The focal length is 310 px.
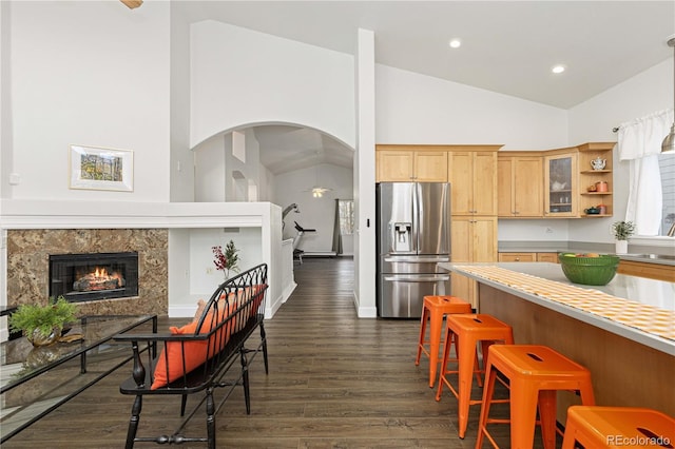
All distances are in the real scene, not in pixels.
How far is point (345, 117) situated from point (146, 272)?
3.57 metres

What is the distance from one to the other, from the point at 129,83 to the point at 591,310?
5.16m

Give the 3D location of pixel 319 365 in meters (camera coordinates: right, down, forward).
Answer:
(-0.16, 1.21, 2.71)

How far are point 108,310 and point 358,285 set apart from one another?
3203 mm

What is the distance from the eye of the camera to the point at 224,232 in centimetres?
470

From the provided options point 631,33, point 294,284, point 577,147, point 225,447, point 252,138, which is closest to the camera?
point 225,447

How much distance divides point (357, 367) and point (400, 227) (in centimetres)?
198

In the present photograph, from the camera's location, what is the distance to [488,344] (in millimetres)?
2312

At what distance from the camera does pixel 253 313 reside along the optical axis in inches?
94.0

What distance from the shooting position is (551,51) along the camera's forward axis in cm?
384

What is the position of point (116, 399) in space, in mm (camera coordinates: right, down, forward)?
(-1539, 1223, 2193)

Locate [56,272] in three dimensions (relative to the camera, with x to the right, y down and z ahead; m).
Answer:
(-3.34, 0.57, 3.74)

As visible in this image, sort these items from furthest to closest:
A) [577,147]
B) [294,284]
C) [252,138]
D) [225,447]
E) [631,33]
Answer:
1. [252,138]
2. [294,284]
3. [577,147]
4. [631,33]
5. [225,447]

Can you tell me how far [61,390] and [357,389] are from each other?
1843mm

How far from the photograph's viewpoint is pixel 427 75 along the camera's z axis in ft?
16.2

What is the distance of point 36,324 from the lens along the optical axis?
77.4 inches

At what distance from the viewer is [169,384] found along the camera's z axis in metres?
1.50

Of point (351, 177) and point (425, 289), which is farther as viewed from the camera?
point (351, 177)

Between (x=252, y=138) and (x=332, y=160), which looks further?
(x=332, y=160)

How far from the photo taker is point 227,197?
19.0ft

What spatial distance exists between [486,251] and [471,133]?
6.30 feet

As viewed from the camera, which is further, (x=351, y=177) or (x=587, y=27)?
(x=351, y=177)

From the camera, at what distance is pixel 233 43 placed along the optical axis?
4828mm
